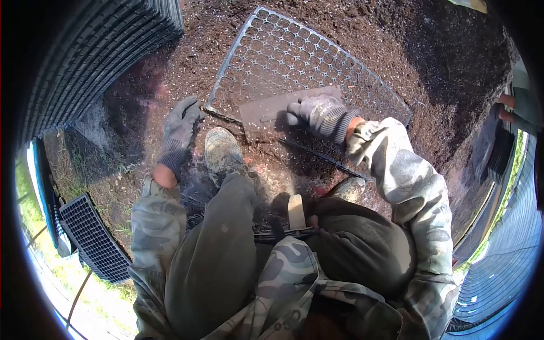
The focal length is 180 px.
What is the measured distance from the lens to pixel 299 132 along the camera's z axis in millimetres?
398

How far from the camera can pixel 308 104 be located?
0.976ft

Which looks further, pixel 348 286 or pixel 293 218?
pixel 293 218

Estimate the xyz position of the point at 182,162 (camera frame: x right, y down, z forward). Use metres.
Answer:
(-0.190, -0.017, 0.292)

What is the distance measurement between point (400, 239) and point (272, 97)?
35.5cm

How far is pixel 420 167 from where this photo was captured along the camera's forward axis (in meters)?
0.20

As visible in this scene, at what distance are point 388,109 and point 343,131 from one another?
0.871 feet

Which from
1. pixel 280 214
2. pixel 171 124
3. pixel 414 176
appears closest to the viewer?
pixel 414 176

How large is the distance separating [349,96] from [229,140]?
12.12 inches

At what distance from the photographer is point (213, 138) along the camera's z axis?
1.238 ft

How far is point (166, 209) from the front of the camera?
26.0cm

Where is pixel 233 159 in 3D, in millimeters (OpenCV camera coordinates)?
(-117, -27, 405)

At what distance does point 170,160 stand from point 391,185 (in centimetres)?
36.8

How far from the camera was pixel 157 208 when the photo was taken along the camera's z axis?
0.794ft

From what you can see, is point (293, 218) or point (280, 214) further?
point (280, 214)

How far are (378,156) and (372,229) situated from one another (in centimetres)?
11.2

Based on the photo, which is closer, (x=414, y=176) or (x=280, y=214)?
(x=414, y=176)

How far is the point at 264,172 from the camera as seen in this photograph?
486 mm

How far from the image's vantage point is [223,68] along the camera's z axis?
0.31 meters

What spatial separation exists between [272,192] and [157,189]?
33.8cm

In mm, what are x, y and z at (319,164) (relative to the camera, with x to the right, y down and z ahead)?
(102, -18, 470)

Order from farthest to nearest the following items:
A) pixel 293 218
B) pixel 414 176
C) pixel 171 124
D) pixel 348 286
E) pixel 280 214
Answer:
1. pixel 280 214
2. pixel 293 218
3. pixel 171 124
4. pixel 414 176
5. pixel 348 286

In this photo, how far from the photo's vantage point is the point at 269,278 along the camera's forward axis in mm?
163
